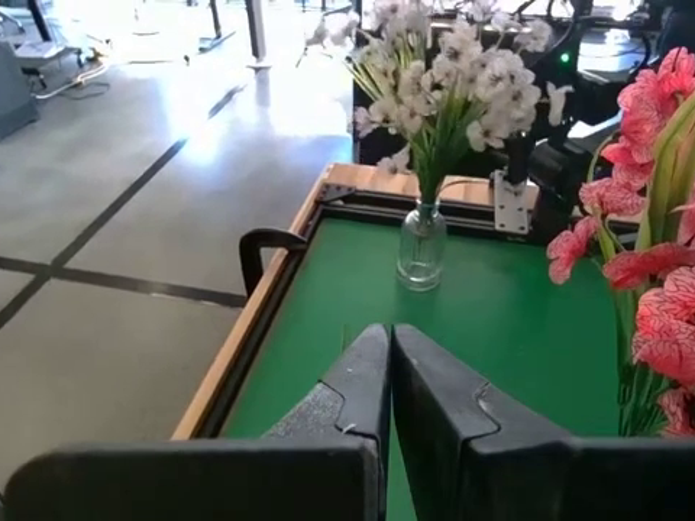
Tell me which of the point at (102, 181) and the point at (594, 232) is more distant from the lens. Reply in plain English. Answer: Looking at the point at (102, 181) and the point at (594, 232), the one further back is the point at (102, 181).
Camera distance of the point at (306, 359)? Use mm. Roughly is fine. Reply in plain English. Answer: The point at (306, 359) appears at a camera distance of 563 mm.
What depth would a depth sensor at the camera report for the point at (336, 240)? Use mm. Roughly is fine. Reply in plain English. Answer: The point at (336, 240) lies at roughly 743 mm from the camera.
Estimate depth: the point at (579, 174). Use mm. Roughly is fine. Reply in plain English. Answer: The estimated depth of the point at (579, 174) from the camera is 647 mm.
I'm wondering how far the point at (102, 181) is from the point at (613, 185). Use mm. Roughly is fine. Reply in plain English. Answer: In the real scene, the point at (613, 185) and the point at (102, 181) are separated by 2764 mm, point to point.
